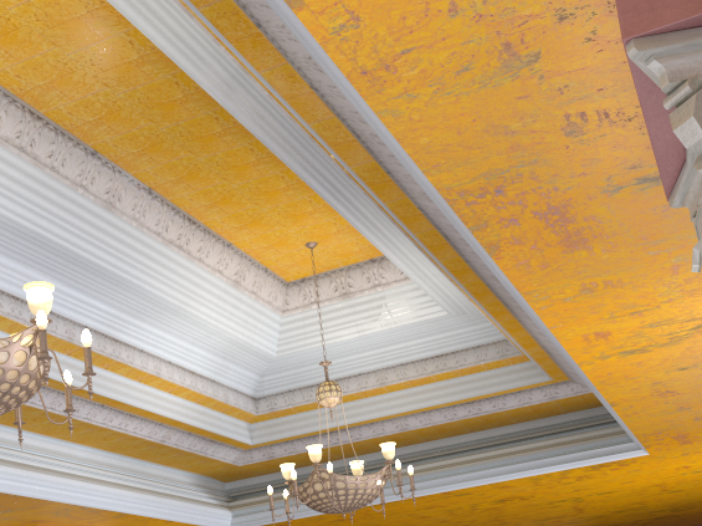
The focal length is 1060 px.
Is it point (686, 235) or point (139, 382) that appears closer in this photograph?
point (686, 235)

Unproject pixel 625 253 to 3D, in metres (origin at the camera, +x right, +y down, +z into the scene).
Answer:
(1.10, -0.03, 4.44)

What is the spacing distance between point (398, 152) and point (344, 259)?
5.24 metres

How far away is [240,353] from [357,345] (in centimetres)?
99

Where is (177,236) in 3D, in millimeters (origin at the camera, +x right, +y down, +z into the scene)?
(-1196, -168, 7529)

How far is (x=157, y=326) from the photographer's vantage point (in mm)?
7999

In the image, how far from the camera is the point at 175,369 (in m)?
8.40

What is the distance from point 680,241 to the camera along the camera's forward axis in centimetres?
441

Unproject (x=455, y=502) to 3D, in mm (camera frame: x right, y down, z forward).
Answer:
(1033, 2306, 10240)

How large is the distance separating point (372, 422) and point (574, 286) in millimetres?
4941

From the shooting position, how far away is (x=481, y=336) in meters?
8.96

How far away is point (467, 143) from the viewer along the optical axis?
3.40m

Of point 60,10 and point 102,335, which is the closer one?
point 60,10

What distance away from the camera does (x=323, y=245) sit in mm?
8372

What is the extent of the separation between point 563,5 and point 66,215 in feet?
14.3

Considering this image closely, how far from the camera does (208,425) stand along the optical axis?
900 centimetres

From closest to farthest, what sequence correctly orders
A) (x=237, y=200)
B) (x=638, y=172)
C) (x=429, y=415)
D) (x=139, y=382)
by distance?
(x=638, y=172) < (x=237, y=200) < (x=139, y=382) < (x=429, y=415)

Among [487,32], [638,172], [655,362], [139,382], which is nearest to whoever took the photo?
[487,32]

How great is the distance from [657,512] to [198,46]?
33.2 feet

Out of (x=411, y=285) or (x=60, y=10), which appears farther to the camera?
(x=411, y=285)

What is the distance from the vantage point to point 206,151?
6807 millimetres

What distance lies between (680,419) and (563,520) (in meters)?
5.27

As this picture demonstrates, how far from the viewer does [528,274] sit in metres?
4.52
